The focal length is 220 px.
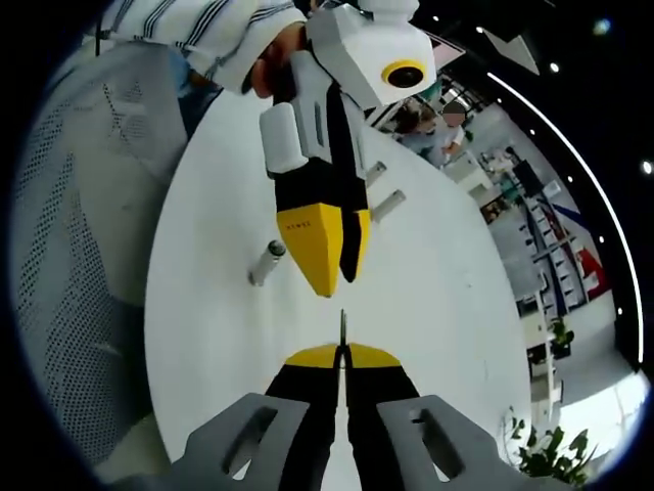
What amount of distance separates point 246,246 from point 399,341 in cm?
21.5

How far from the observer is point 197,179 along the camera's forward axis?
19.9cm

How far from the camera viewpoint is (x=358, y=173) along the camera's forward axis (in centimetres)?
13.6

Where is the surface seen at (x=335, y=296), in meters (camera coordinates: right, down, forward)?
(-0.002, 0.051, 0.235)

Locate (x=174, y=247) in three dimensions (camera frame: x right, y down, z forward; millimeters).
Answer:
(-150, -3, 158)

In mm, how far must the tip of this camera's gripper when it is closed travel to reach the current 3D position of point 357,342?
106

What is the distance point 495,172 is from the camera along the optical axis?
352.9cm

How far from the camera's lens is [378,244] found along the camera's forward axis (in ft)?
1.044

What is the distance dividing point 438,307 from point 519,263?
84.5 centimetres

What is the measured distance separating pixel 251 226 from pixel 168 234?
0.090m

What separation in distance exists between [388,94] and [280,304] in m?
0.196

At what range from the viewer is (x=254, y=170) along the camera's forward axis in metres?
0.251

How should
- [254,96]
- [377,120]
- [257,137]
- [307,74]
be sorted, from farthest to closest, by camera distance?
[377,120], [254,96], [257,137], [307,74]

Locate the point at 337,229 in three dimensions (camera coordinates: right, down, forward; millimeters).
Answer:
(0, -10, 104)

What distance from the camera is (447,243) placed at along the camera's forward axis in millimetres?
473

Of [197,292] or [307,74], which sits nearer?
[307,74]

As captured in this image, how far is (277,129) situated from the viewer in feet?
0.267

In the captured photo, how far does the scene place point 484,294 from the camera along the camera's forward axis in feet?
1.643

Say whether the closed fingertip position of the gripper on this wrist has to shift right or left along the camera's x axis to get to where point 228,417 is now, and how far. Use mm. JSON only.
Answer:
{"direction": "left", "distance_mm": 36}

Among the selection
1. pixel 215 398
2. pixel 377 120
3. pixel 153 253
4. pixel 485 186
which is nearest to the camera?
pixel 215 398

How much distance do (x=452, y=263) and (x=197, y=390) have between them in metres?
0.500

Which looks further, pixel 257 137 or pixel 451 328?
pixel 451 328

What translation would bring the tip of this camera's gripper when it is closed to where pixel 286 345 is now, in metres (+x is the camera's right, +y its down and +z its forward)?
(-0.050, 0.025, 0.055)

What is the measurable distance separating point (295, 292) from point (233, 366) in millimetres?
96

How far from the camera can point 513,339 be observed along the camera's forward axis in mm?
552

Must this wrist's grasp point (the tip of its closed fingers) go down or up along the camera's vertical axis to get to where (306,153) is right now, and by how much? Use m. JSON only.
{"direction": "up", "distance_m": 0.102}

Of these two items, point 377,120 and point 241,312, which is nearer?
point 241,312
